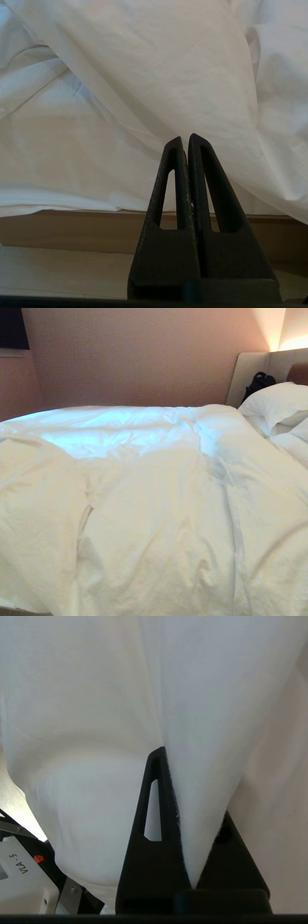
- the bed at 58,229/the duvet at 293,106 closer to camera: The duvet.
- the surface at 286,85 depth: 349 mm.
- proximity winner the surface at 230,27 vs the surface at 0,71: The surface at 230,27.
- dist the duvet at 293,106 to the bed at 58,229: 663 mm.
